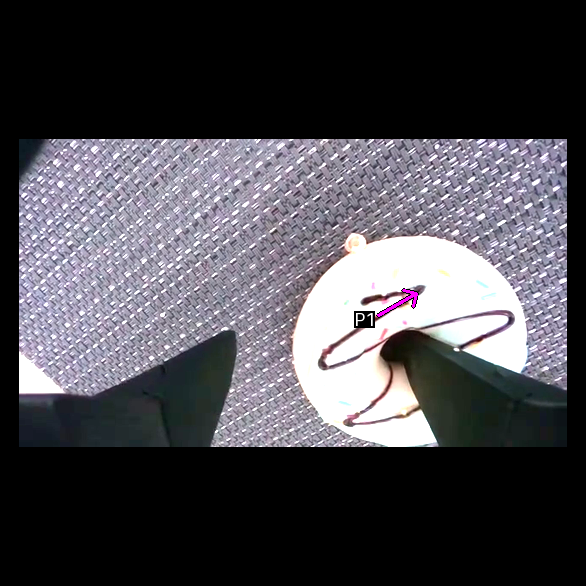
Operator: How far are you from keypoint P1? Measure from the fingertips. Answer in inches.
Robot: Estimated at 1.6 inches.
